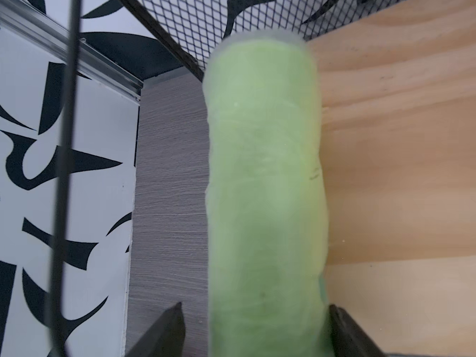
What's the hand-relative offset to the lime-green roll at x=265, y=199 in cm? Just the number. Count right and down and forward as positive.
(+0.5, -4.9, +0.7)
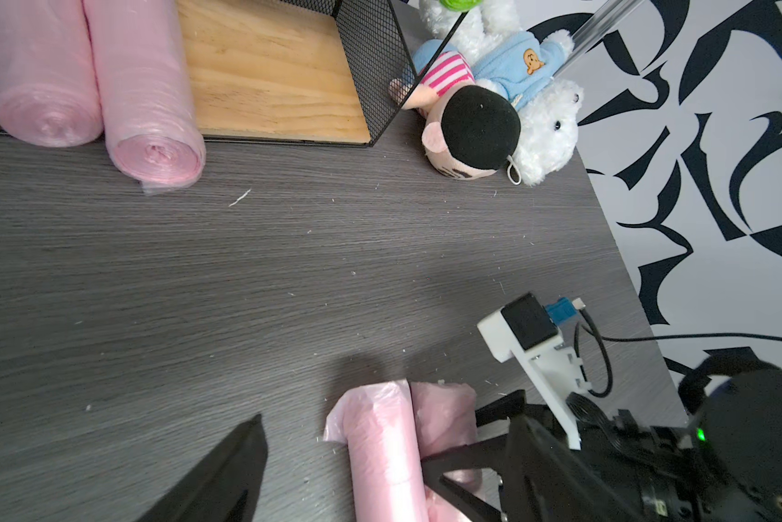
What's the hand-relative offset to the pink roll at x=154, y=139 in cm? Just the number. Positive means right and down and forward.
(-13.6, -6.8, +13.4)
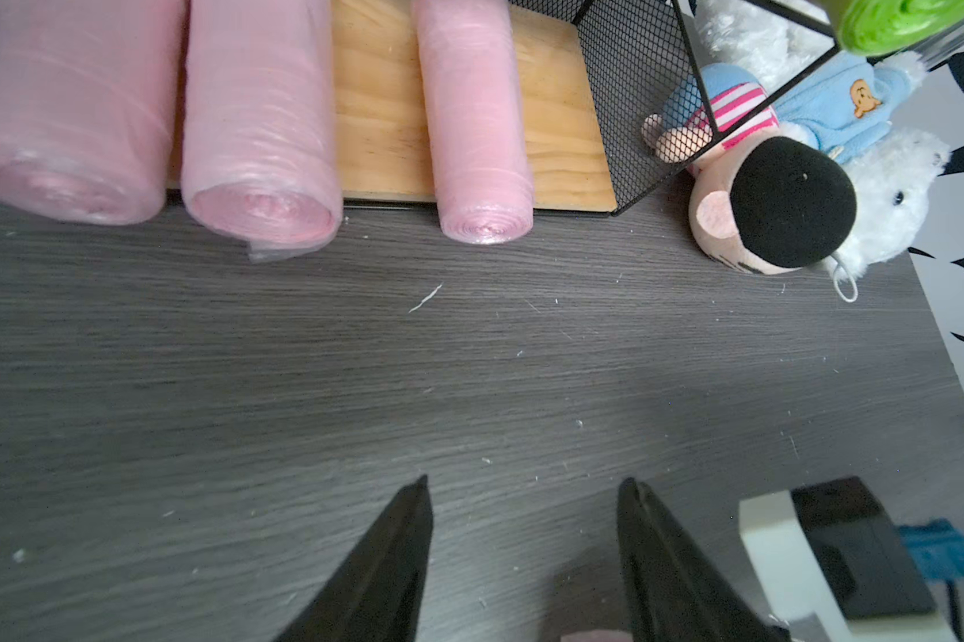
What's the hand-relative offset to the lime green roll at x=889, y=1 in cm? Just the number. Use signs: + is right and down and forward.
(+10.4, -10.7, +6.8)
